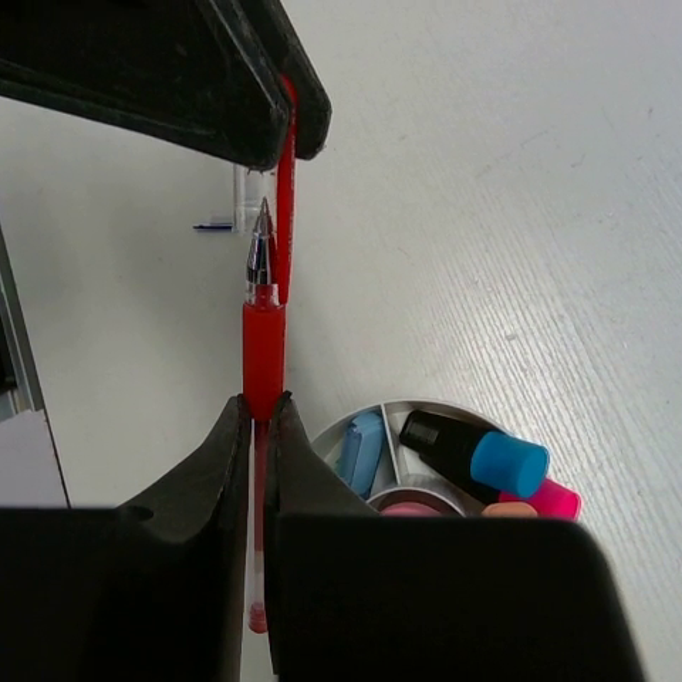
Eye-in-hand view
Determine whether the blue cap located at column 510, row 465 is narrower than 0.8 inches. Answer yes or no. no
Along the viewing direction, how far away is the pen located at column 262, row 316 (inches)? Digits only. 5.0
